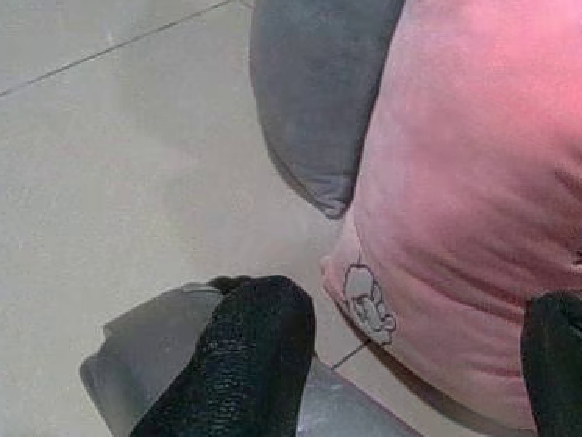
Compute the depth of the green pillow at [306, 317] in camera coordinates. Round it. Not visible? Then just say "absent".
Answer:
absent
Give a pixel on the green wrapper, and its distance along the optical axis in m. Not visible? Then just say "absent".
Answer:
absent
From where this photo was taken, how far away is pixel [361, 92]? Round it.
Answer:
0.60 meters
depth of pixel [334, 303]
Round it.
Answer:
0.64 meters
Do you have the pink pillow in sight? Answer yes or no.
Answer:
yes
